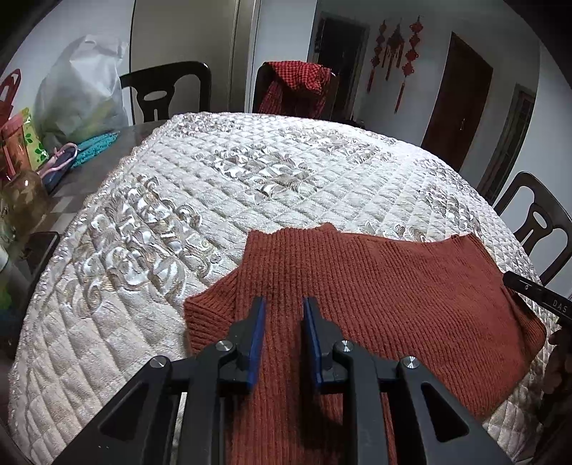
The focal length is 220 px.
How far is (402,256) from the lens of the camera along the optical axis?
0.598 feet

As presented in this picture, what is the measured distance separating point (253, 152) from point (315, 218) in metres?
0.172

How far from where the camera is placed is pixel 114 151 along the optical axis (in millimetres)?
325

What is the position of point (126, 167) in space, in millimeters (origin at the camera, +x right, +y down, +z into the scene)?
(-248, -125, 268)

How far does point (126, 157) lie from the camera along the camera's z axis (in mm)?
290

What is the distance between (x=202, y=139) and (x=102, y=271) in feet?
1.012

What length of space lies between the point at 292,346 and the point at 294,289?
38 mm

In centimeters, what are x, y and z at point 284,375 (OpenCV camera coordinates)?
(0.1, 6.8, 10.1)

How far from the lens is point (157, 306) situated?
5.32 inches

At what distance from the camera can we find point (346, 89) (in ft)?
9.119

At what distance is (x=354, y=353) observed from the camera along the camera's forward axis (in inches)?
2.89

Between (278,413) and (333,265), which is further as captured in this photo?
(333,265)

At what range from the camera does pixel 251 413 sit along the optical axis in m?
0.085

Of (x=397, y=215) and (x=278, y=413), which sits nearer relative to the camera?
(x=278, y=413)

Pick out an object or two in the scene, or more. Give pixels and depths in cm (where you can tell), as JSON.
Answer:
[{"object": "quilted cream table cover", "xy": [215, 172], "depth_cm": 27.1}, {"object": "dark phone", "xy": [39, 247]}, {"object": "white plastic bag", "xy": [79, 89]}, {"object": "rust-red ribbed sweater", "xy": [375, 286], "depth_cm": 15.2}]

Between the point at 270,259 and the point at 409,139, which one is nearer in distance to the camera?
the point at 270,259

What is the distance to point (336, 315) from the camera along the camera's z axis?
131mm

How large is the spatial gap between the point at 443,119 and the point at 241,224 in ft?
9.034
